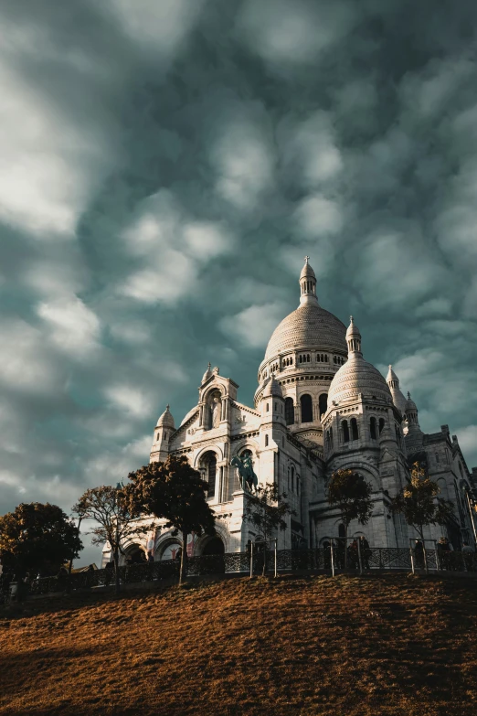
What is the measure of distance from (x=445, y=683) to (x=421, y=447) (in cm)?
4801

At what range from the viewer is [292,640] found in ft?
76.9

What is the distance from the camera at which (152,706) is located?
1927 cm

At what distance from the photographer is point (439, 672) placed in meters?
20.5

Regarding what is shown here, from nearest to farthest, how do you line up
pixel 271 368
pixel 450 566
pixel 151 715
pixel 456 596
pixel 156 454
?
pixel 151 715, pixel 456 596, pixel 450 566, pixel 156 454, pixel 271 368

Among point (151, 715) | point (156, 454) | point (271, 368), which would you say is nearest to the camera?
point (151, 715)

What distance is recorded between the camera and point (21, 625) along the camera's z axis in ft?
104

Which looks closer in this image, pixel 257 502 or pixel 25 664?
pixel 25 664

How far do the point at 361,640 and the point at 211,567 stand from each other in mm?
14605

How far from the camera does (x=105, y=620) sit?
30.2 m

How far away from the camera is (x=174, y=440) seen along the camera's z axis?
182 ft

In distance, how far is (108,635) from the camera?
89.9 feet

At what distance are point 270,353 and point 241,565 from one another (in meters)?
42.3

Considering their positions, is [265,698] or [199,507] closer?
[265,698]

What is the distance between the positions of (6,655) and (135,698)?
9668 millimetres

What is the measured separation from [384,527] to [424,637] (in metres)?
22.7

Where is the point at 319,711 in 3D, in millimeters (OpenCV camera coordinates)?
(2412, 10547, 18219)

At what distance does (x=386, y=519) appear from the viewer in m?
46.4

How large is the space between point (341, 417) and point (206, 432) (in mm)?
12906

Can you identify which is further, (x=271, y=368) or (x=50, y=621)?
(x=271, y=368)

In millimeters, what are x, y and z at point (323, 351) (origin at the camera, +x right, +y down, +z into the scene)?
(10009, -749, 71562)

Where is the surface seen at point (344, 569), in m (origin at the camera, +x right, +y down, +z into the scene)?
(5.78, 11.47, 33.19)

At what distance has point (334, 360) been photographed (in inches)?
2813
